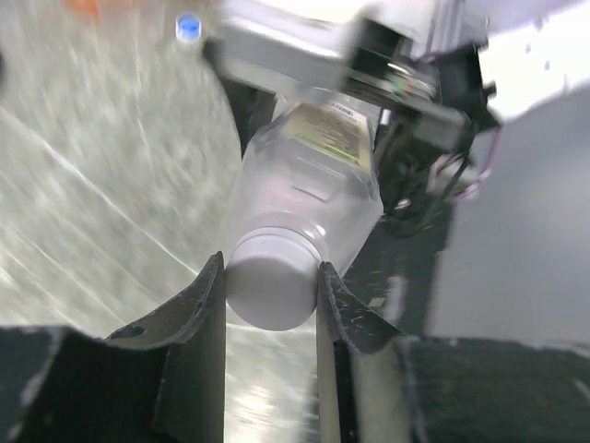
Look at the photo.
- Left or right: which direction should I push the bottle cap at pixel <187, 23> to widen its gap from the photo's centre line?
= left
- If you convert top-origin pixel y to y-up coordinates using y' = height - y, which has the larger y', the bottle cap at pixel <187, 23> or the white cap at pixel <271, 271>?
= the bottle cap
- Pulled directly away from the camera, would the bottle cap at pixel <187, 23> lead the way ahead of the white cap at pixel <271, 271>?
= yes
